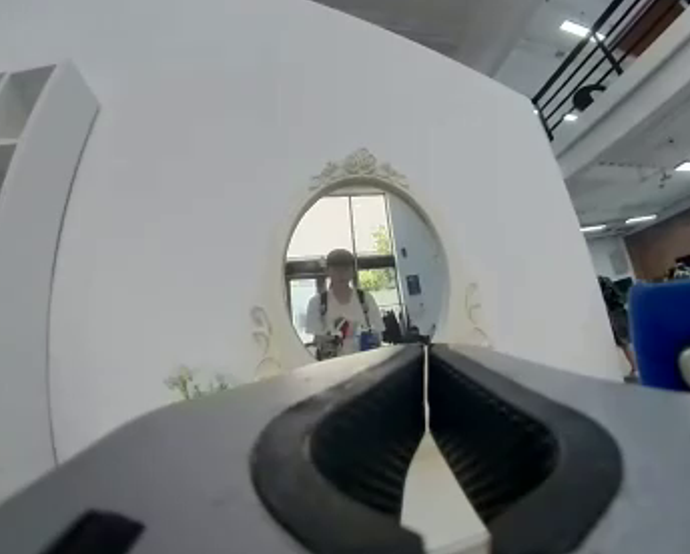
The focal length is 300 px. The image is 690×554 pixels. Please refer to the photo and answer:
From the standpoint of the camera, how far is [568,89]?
273.0cm

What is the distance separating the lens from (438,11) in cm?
351.5

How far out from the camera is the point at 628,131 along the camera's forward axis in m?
1.922

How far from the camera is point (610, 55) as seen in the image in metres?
1.734

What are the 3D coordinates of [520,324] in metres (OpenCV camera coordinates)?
(0.534, 0.172, 0.864)

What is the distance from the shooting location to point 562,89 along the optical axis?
2.734m

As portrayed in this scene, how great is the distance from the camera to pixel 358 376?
91 millimetres

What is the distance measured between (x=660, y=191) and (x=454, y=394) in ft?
22.363

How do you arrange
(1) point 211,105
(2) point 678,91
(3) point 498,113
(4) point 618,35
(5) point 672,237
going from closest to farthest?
1. (1) point 211,105
2. (3) point 498,113
3. (2) point 678,91
4. (4) point 618,35
5. (5) point 672,237

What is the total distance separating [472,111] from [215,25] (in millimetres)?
1204

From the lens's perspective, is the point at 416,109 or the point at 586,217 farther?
the point at 586,217

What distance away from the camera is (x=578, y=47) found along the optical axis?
2194 millimetres

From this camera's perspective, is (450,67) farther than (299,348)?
Yes

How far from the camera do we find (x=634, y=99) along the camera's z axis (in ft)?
5.536

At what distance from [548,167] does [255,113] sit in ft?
3.940

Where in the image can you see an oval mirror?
(358, 271)

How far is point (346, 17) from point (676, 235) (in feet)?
24.772

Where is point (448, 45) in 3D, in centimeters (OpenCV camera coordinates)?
(172.5, -414.6, 415.9)
